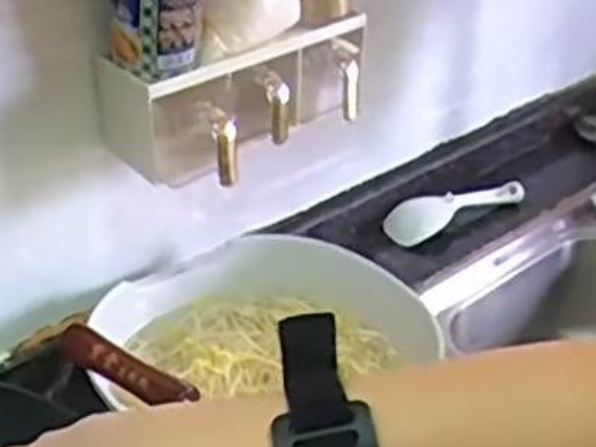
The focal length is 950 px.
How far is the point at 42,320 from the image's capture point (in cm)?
86.2

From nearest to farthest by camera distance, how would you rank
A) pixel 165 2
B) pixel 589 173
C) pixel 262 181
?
pixel 165 2 → pixel 262 181 → pixel 589 173

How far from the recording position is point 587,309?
1335mm

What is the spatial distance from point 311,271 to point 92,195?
0.716 ft

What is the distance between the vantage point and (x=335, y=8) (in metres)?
0.877

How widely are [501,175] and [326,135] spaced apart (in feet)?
1.017

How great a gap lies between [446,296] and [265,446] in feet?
2.638

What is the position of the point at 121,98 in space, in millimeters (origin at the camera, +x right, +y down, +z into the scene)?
(-145, -103, 783)

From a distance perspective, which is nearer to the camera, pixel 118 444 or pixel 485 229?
pixel 118 444

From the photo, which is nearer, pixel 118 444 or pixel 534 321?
pixel 118 444

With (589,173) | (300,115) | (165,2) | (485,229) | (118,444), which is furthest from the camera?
(589,173)

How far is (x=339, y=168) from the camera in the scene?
3.781 feet

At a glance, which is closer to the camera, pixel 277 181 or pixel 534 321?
pixel 277 181

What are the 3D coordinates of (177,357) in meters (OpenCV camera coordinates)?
(-0.109, 0.121, 0.858)

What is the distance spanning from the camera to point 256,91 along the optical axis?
2.693ft

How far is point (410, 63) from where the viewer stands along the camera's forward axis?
3.773 feet

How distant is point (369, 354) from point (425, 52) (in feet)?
1.437

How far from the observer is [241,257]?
94.7 centimetres

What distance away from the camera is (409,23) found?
1113 mm

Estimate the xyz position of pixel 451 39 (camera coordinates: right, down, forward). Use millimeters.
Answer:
(188, -226, 1162)

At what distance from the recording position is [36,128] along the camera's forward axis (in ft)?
2.620

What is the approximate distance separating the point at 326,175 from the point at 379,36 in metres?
0.173

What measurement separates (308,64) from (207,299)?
245mm
